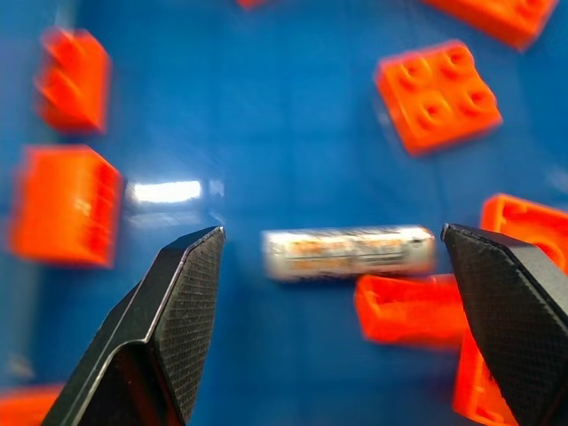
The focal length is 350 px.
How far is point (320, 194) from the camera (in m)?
0.123
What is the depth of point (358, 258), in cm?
10.6
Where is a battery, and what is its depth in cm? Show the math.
Position in the image: (349, 252)
Edge pixels: (264, 256), (435, 248)
Size in pixels = √((435 - 264)² + (256 - 248)²) = 171 px
Real size ≈ 5.4 cm
Depth = focal length · real size / size in pixels = 350 · 5.4 / 171 = 11.1 cm
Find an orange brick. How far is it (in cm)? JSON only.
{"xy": [406, 308], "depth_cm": 10.3}
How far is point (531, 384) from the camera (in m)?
0.065
